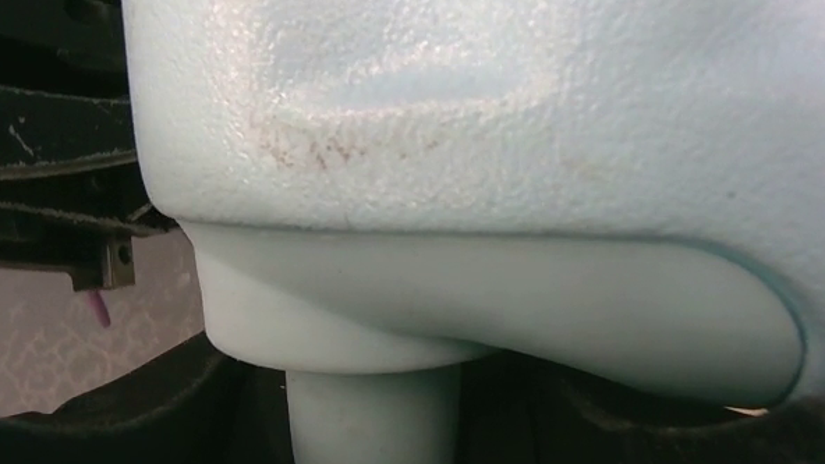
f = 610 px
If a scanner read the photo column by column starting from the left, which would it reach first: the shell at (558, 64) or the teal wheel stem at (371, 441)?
the teal wheel stem
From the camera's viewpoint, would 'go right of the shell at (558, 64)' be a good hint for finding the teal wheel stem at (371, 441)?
no
